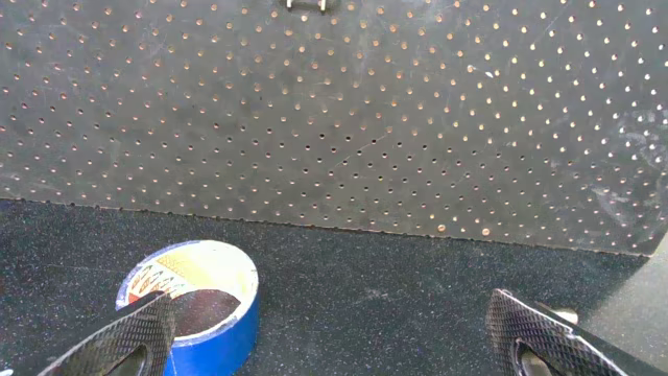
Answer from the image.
The distance from the fingertips to the pegboard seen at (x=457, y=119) is 10.9 inches.
The gripper's remaining advance to be level with the tape roll is 5.4 inches.
In the photo, the tape roll is found to the left of the gripper.
